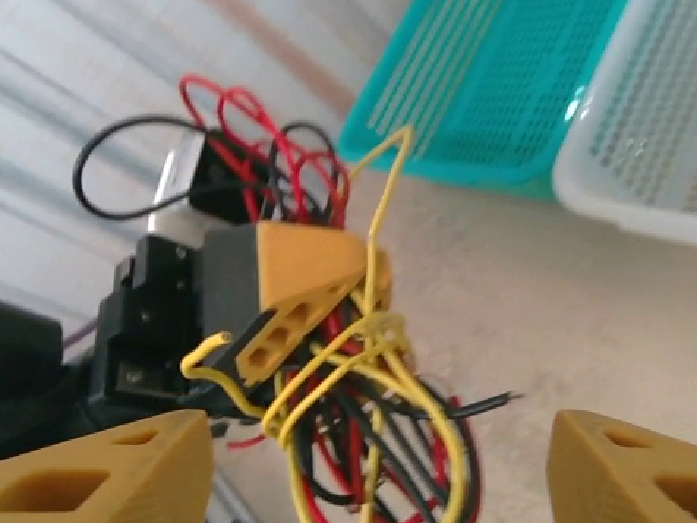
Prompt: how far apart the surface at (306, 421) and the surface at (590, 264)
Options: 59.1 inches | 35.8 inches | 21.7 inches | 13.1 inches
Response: 13.1 inches

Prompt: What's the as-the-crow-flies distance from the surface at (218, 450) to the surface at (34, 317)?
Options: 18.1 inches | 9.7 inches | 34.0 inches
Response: 18.1 inches

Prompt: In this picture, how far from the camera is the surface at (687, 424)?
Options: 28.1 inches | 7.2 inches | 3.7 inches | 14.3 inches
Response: 14.3 inches

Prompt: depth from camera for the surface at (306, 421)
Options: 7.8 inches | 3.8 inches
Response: 7.8 inches

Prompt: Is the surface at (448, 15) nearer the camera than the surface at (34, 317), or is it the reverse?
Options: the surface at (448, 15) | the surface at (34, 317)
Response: the surface at (34, 317)

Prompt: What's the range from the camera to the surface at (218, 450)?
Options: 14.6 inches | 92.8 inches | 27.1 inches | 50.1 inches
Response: 27.1 inches

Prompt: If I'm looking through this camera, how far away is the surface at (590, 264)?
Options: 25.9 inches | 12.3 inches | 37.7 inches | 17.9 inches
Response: 17.9 inches

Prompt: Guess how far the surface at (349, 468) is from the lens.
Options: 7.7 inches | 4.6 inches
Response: 7.7 inches

